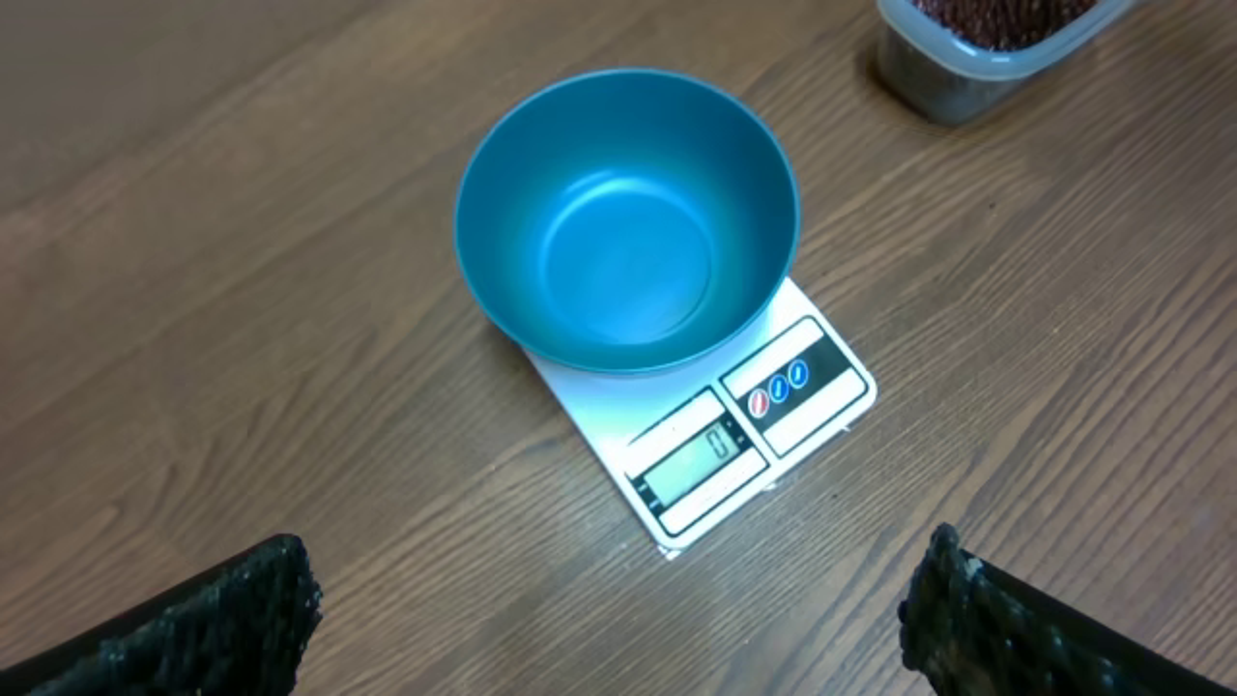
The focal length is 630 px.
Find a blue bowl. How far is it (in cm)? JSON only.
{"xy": [629, 202], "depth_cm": 38.2}
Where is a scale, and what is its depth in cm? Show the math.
Pixel: (698, 432)
Edges: (600, 457), (816, 308)
Size in the image = √((816 - 600)² + (457 - 308)²) = 262 px
True size ≈ 15.2 cm
Depth = focal length × true size / size in the image = 630 × 15.2 / 262 = 36.5 cm
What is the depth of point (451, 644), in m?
0.336
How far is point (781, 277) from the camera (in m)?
0.285
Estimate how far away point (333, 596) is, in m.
0.348
